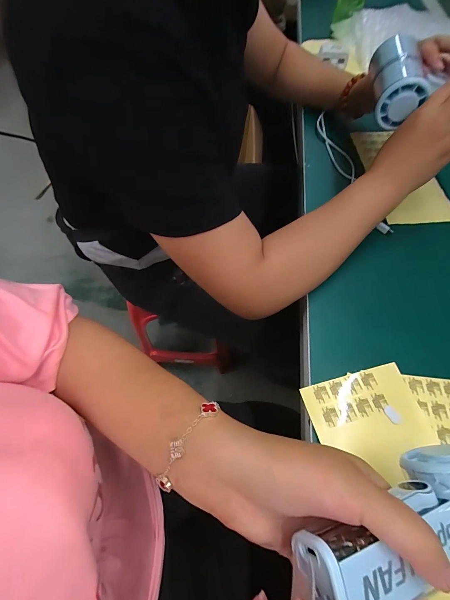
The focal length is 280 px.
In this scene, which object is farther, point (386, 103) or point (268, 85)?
point (268, 85)

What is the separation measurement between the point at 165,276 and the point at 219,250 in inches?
10.36

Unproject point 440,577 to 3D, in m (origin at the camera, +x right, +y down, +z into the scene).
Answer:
(0.096, 0.124, 0.126)

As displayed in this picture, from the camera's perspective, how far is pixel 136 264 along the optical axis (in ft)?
1.585

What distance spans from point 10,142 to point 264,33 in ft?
6.426

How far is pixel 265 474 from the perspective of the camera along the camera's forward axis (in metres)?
0.141

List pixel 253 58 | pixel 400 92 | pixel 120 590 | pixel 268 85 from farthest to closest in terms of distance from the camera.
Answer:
pixel 268 85, pixel 253 58, pixel 400 92, pixel 120 590

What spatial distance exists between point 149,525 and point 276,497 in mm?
255

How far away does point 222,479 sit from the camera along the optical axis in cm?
14.8

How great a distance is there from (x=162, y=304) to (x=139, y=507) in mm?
340

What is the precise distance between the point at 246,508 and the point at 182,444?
0.045 m

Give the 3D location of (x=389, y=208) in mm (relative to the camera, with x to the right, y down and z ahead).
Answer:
(195, -109, 334)

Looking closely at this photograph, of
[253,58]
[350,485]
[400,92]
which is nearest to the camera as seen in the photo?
[350,485]

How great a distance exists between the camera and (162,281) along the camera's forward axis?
0.529 m

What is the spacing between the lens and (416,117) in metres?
0.314

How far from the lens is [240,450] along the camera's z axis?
5.83 inches

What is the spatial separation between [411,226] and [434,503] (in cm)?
35.4

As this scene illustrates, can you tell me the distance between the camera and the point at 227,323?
0.570 meters

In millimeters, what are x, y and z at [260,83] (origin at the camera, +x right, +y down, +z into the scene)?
(73, -446, 577)

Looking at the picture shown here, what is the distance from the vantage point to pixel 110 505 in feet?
0.926

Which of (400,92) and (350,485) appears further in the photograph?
(400,92)

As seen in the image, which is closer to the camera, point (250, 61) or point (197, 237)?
point (197, 237)

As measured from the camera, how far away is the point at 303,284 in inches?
12.46
